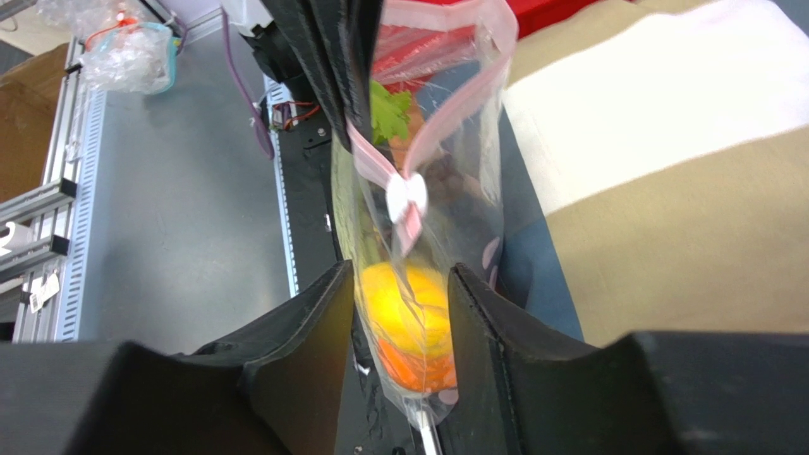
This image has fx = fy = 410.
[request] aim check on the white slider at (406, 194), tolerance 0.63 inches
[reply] No
